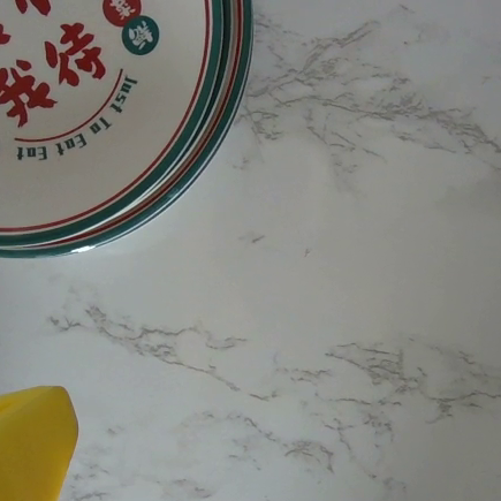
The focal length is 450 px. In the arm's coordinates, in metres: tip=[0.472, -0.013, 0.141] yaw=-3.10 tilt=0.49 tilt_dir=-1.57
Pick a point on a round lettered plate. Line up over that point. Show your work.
Round lettered plate: pixel (70, 104)
Where the gripper would land: (298, 328)
Offset right in the image ≈ -0.099 m
Offset up in the image ≈ 0.100 m
Image right, in the arm's axes = (cos(yaw), sin(yaw)) = (cos(-3.10), sin(-3.10)) = (-0.999, -0.042)
Image up, in the arm's axes = (-sin(yaw), cos(yaw)) = (0.042, -0.999)
Move = offset right · image right + offset up · image up = -0.099 · (-0.999, -0.042) + 0.100 · (0.042, -0.999) = (0.103, -0.096) m
Goal = tip + move = (0.472, -0.013) + (0.103, -0.096) = (0.575, -0.109) m
Distance to move = √(0.103² + (-0.096)²) = 0.141 m
Lined up before moving (within 0.02 m)? 0.141 ≥ 0.02, so no
